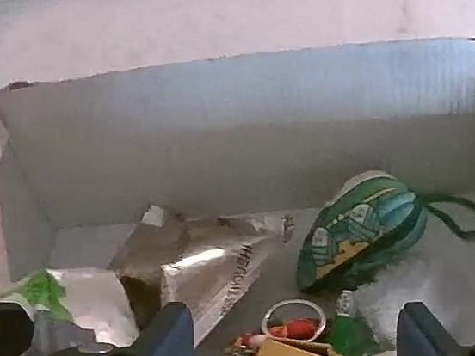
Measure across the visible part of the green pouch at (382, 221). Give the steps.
True size ≈ 4.6 cm
Edge pixels: (363, 173), (398, 260)
Size in pixels = √((398 - 363)² + (260 - 173)²) = 94 px
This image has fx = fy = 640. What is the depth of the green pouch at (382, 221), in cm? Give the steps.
Depth = focal length · true size / size in pixels = 640 · 4.6 / 94 = 31.3 cm
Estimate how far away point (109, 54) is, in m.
0.54
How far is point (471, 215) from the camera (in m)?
0.36
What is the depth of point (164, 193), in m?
0.37
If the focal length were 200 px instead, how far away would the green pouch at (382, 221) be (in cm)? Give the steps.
Depth = focal length · true size / size in pixels = 200 · 4.6 / 94 = 9.8 cm
